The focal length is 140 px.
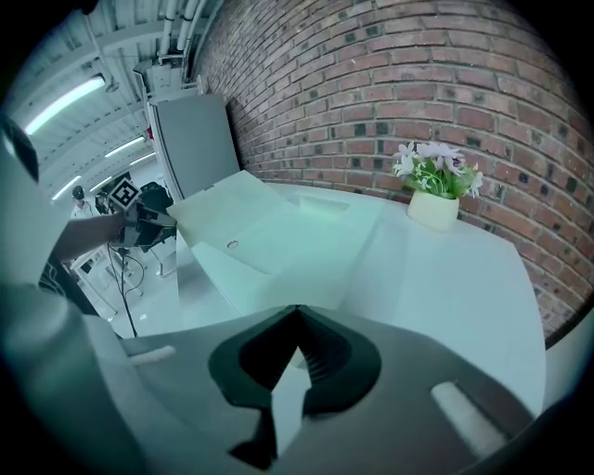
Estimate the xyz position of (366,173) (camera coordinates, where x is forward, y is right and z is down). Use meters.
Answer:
(0.454, 0.257, -0.236)

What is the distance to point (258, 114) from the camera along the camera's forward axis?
2.219 ft

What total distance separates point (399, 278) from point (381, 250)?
0.224ft

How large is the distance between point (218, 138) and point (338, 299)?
123.6 centimetres

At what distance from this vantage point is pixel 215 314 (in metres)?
0.163

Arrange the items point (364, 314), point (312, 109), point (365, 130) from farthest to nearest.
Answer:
1. point (312, 109)
2. point (365, 130)
3. point (364, 314)

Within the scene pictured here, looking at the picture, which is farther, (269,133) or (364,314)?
(269,133)

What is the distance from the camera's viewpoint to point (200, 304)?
17.7 centimetres

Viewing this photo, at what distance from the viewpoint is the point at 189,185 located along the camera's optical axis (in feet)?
2.706

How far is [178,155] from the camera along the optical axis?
700mm

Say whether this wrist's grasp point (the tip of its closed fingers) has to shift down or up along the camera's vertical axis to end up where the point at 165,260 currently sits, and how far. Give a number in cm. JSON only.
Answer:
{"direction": "down", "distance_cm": 27.3}

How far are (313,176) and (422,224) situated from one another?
0.513 meters

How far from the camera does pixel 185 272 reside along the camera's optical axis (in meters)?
0.241

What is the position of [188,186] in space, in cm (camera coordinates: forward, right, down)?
(82.2, -76.1, -36.8)

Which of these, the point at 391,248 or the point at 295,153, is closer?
the point at 391,248

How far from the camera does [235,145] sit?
3.469ft

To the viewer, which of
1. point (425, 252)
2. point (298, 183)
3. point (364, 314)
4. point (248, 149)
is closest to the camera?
point (364, 314)

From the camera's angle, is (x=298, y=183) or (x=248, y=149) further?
(x=248, y=149)

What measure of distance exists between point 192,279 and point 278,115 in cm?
80.6

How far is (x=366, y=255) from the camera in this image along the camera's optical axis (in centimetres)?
23.0

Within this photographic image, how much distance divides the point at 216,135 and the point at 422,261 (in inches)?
51.19

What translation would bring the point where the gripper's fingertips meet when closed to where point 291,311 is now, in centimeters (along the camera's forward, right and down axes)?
(-0.9, 0.4, 0.2)

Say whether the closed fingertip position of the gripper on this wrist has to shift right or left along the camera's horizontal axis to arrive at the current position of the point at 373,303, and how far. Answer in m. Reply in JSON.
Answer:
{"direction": "right", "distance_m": 0.108}

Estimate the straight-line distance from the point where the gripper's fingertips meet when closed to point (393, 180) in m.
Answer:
0.505

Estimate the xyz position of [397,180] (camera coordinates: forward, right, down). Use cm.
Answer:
(38.4, 33.7, -18.9)

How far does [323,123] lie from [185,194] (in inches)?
38.51

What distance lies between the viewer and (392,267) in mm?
198
